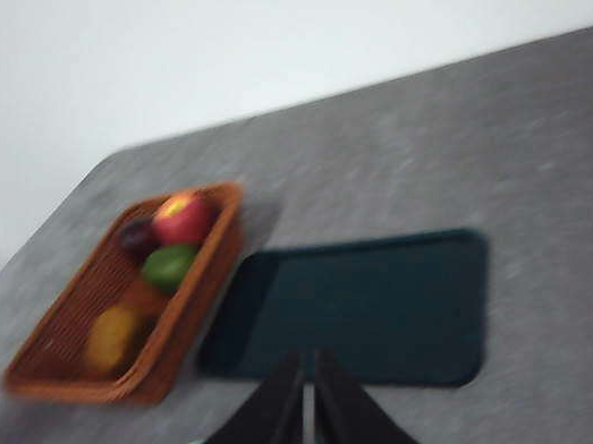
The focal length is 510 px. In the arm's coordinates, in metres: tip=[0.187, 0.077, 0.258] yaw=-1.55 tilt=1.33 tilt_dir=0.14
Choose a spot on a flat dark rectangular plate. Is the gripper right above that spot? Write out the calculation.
Flat dark rectangular plate: pixel (354, 306)
Spot straight below the gripper: below the picture
Error right in the picture ≈ -0.061 m
Error up in the picture ≈ 0.257 m
Picture right, in the arm's axes = (cos(yaw), sin(yaw)) = (cos(-1.55), sin(-1.55)) = (0.021, -1.000)
Picture up, in the arm's axes = (-sin(yaw), cos(yaw)) = (1.000, 0.021)
Move = error right × picture right + error up × picture up = -0.061 × (0.021, -1.000) + 0.257 × (1.000, 0.021) = (0.256, 0.066) m
Goal = tip + move = (0.187, 0.077) + (0.256, 0.066) = (0.443, 0.143) m
Length of the move = √(0.256² + 0.066²) = 0.264 m
Lined up (within 0.02 m)? 0.264 ≥ 0.02, so no
